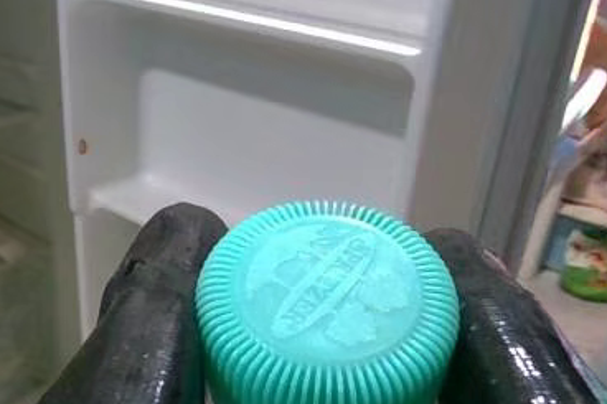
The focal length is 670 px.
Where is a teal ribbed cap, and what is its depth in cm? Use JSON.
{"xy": [329, 307], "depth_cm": 7.4}
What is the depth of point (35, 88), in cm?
74.3
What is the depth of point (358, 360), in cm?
7.0
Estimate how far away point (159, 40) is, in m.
0.594
